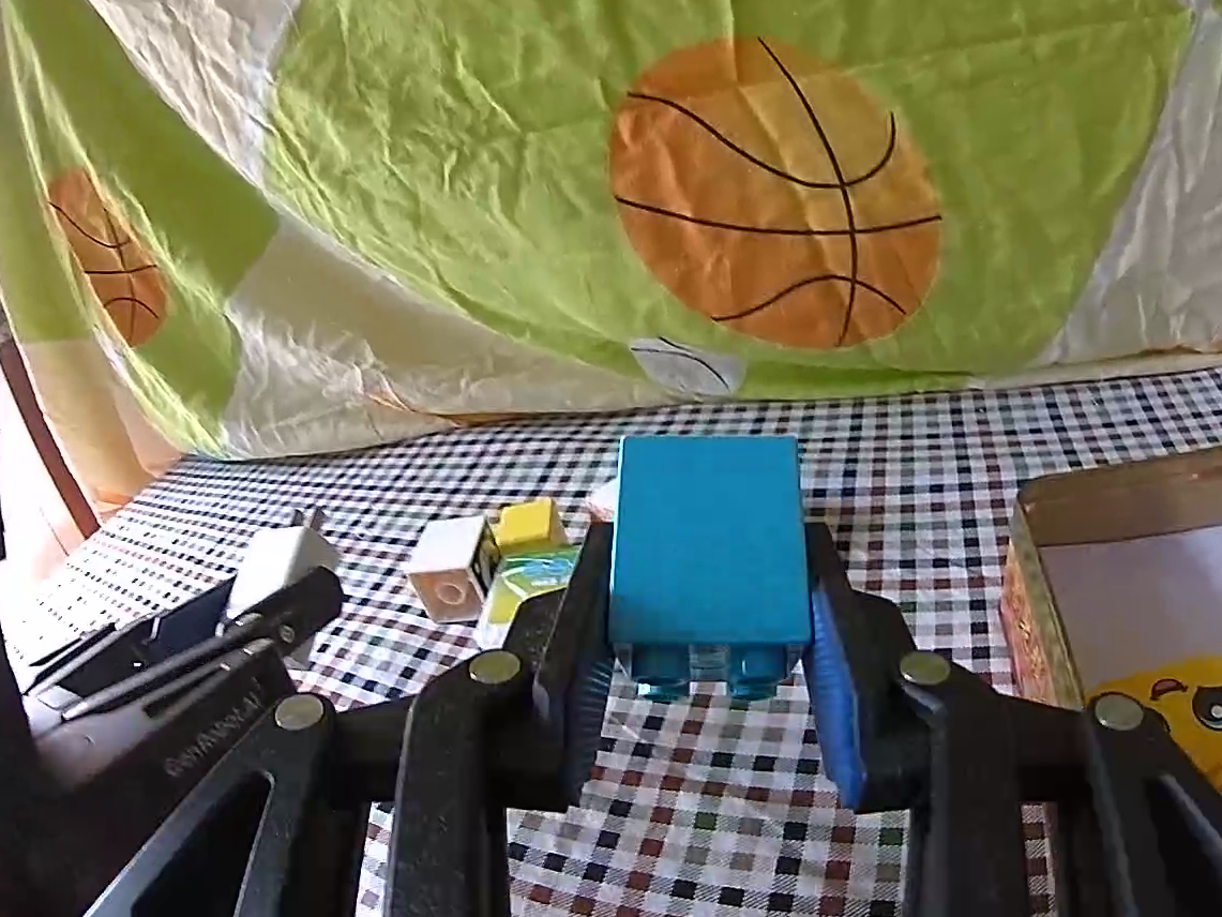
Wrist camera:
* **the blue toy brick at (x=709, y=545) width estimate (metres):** 0.031
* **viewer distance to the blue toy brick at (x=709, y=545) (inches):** 4.0
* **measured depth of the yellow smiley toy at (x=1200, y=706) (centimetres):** 12.1
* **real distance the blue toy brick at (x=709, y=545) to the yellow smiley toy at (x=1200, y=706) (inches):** 5.8
